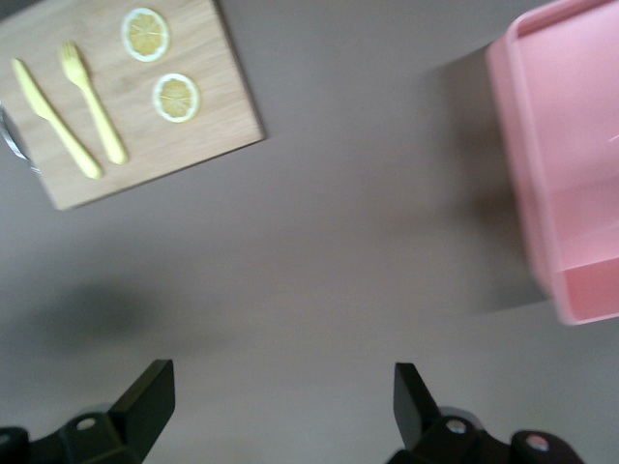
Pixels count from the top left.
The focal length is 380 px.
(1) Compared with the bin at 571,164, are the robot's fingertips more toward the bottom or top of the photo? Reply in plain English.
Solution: The robot's fingertips are closer to the bottom edge than the bin at 571,164.
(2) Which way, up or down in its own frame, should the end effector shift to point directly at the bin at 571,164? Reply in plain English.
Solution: In the tool frame, the vertical direction toward the bin at 571,164 is up.
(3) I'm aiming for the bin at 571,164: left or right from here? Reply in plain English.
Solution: To grasp the bin at 571,164, the jaws have to slide right.
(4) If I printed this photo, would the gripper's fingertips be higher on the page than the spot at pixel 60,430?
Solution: Yes.
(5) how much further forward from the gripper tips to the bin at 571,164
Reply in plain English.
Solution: The approach depth from the fingertips to the bin at 571,164 is about 0.291 metres.
